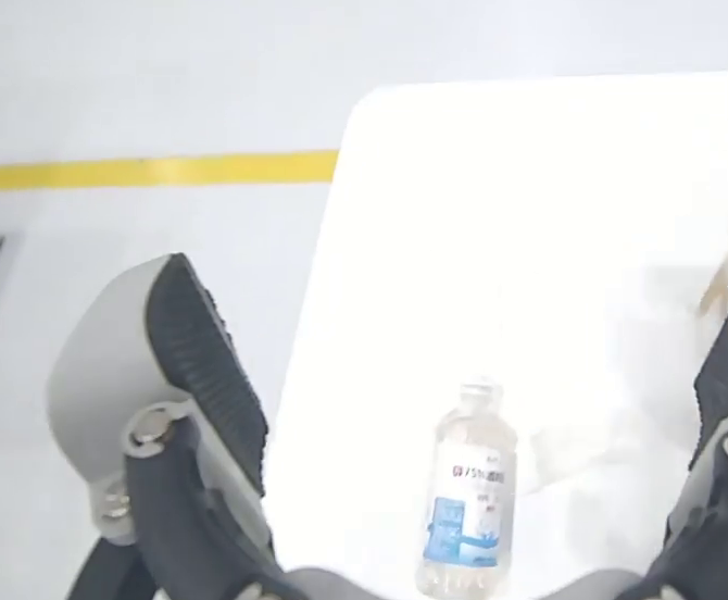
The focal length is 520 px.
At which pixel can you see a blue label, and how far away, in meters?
(473,502), 0.411 meters

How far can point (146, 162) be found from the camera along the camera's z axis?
1678 mm

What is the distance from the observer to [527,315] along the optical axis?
49.8 centimetres

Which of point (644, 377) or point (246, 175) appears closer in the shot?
point (644, 377)

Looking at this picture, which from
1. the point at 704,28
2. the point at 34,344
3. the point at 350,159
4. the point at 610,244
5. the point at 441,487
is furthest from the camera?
the point at 34,344

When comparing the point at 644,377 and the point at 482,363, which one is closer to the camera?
the point at 644,377

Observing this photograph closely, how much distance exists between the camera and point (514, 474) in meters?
0.450

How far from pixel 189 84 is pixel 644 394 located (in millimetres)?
1711

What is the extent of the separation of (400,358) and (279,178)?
1057 mm

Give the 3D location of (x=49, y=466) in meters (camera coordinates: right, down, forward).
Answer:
(-0.778, 0.414, 1.441)

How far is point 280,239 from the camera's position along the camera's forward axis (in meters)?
1.410

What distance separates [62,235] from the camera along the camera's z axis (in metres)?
1.702

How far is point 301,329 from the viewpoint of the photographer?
0.586 m

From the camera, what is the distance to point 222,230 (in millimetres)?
1488

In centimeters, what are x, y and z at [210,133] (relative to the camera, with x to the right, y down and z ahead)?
(-45.6, -50.0, 162.7)

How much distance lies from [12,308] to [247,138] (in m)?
0.840

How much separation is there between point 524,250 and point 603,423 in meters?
0.187

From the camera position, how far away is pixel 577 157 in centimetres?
52.7
